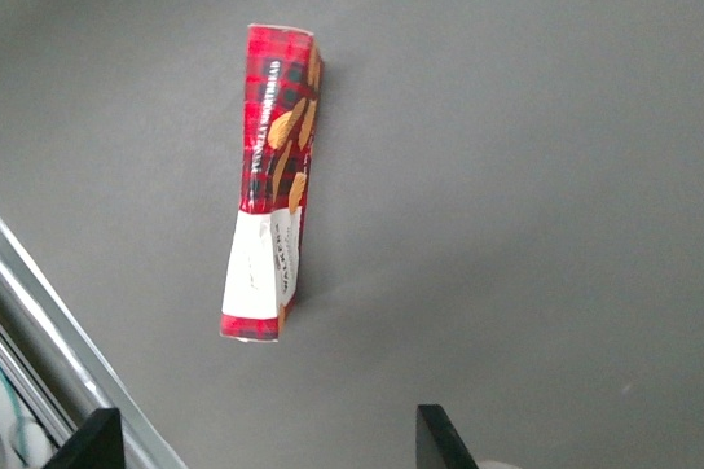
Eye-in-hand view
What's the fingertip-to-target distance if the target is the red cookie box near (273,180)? I estimate 21.1 cm.
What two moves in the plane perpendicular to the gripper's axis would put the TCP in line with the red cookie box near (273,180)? The gripper should go 0.7 cm to the left and 6.9 cm up.
